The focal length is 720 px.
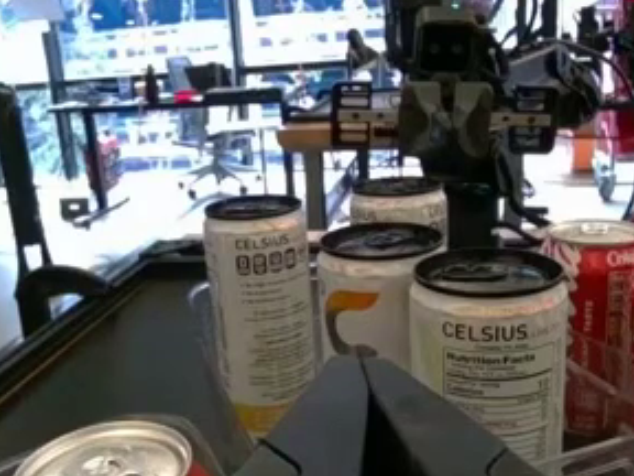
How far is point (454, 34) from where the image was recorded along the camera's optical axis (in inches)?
21.02

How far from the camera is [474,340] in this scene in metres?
0.281

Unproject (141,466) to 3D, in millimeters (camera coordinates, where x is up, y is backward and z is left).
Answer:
(-79, -241, 61)

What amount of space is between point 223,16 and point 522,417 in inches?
168.96

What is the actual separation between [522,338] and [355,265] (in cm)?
8.6

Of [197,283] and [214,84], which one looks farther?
[214,84]

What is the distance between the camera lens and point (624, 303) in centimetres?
39.1

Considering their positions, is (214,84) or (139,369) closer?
(139,369)

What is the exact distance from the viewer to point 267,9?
425.5 centimetres

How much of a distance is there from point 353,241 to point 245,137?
3519 millimetres

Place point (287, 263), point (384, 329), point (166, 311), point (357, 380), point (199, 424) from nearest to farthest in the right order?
point (357, 380) → point (384, 329) → point (287, 263) → point (199, 424) → point (166, 311)

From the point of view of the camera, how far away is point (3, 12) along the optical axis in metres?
4.128

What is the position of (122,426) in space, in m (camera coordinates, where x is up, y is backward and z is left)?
(-0.071, -0.264, 0.074)

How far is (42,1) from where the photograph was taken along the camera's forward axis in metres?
4.054

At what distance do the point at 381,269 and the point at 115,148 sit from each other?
4.003m

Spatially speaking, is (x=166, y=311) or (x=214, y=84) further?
(x=214, y=84)

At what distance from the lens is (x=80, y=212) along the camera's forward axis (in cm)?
379.3

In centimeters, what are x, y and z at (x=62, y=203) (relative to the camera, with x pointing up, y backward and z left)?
(18.6, -387.0, 139.7)

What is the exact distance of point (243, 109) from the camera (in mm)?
3815

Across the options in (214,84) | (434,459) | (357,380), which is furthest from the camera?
(214,84)

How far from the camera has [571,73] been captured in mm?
576

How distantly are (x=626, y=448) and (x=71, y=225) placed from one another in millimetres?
3671

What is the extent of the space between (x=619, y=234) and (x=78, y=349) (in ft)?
1.522
